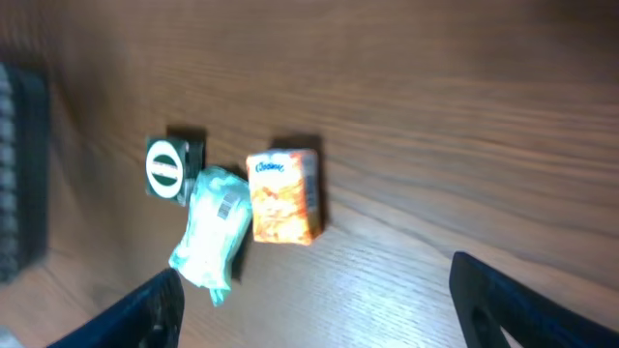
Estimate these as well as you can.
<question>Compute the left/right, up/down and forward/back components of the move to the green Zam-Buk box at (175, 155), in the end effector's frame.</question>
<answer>The gripper should go 5.1 inches left, 1.6 inches down and 8.4 inches forward.</answer>
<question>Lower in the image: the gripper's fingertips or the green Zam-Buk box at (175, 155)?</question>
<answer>The gripper's fingertips are lower in the image.</answer>
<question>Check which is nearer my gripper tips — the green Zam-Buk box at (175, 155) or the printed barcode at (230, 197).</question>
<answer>The printed barcode.</answer>
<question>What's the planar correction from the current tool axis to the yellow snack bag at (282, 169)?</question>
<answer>The in-plane displacement from the gripper axis to the yellow snack bag at (282, 169) amounts to 0.8 inches left and 1.1 inches down.</answer>
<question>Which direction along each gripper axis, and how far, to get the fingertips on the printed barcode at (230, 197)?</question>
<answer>The fingertips will meet the printed barcode at (230, 197) after a gripper-frame move of 2.7 inches left, 2.6 inches down and 6.8 inches forward.</answer>
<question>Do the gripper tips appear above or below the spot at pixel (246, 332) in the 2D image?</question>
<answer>In the 2D image, the gripper tips are above the spot at pixel (246, 332).</answer>
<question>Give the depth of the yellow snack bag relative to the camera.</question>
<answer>The depth is 9.5 inches.</answer>
